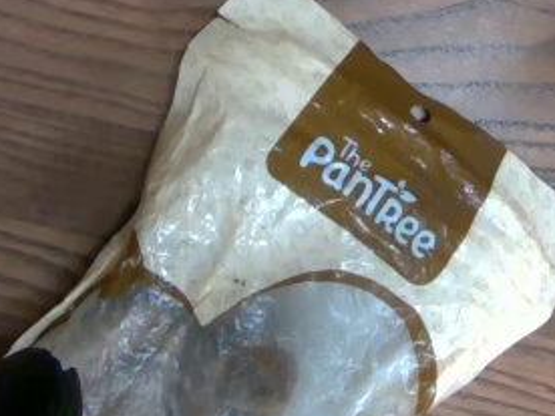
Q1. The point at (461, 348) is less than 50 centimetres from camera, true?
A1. yes

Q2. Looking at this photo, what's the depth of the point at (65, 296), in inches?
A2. It's about 9.6 inches away.

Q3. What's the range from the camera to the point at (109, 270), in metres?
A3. Its depth is about 0.212 metres.

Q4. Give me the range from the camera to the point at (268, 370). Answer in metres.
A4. The point at (268, 370) sits about 0.216 metres away.

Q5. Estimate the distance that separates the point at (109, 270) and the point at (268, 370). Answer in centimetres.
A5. About 5.9 centimetres, straight-line.

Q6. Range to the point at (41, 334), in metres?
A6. Roughly 0.232 metres from the viewpoint.

